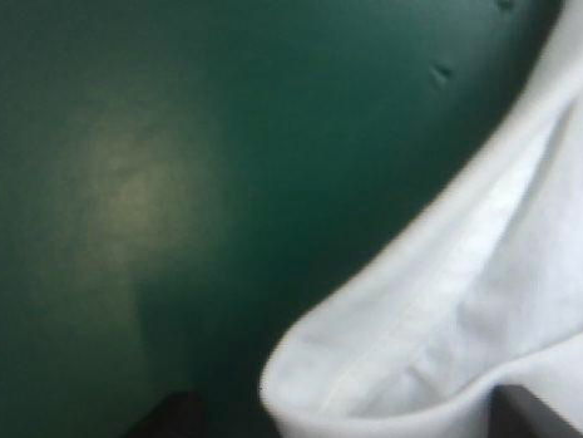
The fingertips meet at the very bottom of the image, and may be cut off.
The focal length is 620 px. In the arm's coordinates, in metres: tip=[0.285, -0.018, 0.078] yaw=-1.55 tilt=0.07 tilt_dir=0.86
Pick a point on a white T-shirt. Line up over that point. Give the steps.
White T-shirt: at (576, 270)
Spot straight below the gripper: (351, 433)
Gap right in the picture ~ 0.040 m
Gap up in the picture ~ 0.032 m
Picture right, in the arm's axes = (cos(yaw), sin(yaw)) = (cos(-1.55), sin(-1.55)) = (0.021, -1.000)
Picture up, in the arm's axes = (-sin(yaw), cos(yaw)) = (1.000, 0.021)
Move = gap right * picture right + gap up * picture up = 0.040 * (0.021, -1.000) + 0.032 * (1.000, 0.021) = (0.033, -0.039) m
Target = tip + move = (0.285, -0.018) + (0.033, -0.039) = (0.318, -0.057) m
Distance to move = sqrt(0.033**2 + (-0.039)**2) = 0.051 m
Lined up before the move (within 0.02 m)? 0.051 >= 0.02, so no
